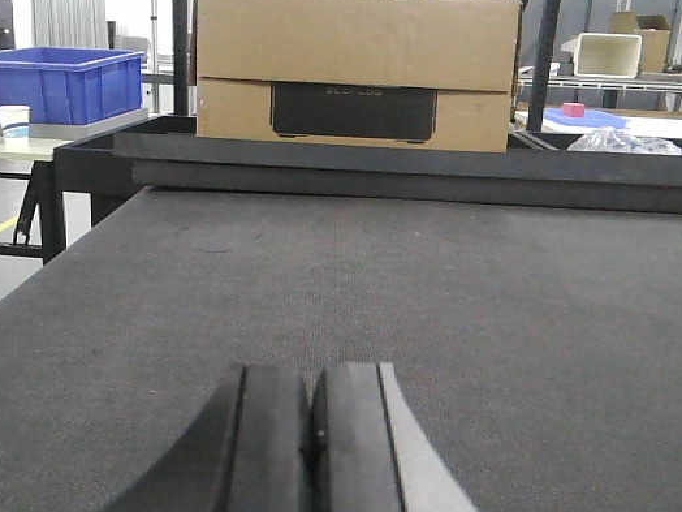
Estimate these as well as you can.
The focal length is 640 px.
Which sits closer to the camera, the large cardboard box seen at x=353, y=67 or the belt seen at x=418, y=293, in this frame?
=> the belt
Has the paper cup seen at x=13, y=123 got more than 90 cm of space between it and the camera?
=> yes
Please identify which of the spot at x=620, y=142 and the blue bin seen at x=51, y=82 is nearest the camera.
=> the blue bin seen at x=51, y=82
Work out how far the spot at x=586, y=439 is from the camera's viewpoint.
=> 41.3 cm
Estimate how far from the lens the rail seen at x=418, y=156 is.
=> 91.5 cm
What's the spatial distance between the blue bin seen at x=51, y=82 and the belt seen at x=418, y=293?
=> 113.0 cm
